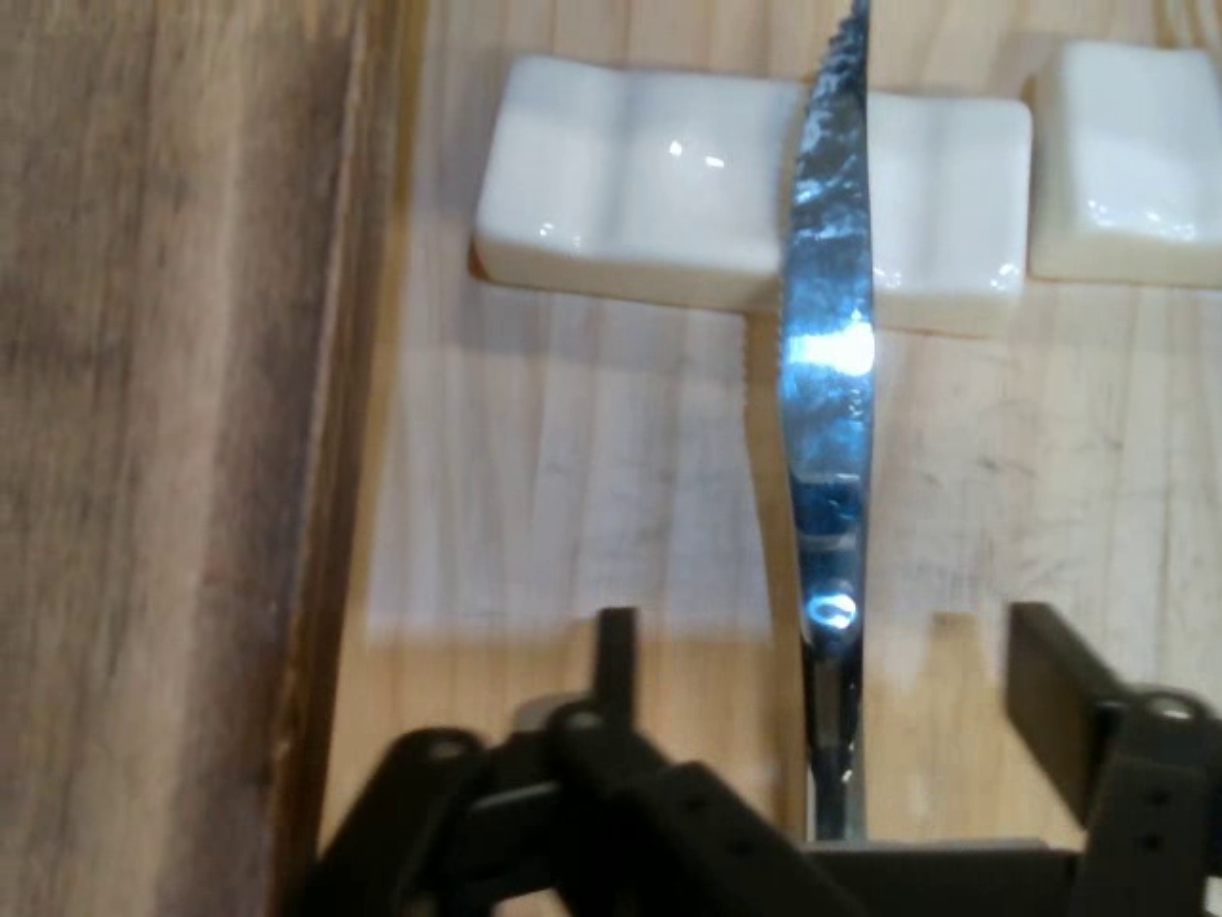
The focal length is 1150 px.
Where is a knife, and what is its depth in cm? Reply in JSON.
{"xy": [825, 383], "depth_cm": 22.5}
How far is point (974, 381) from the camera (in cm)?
23.5
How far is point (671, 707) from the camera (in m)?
0.23
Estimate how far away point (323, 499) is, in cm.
13.0
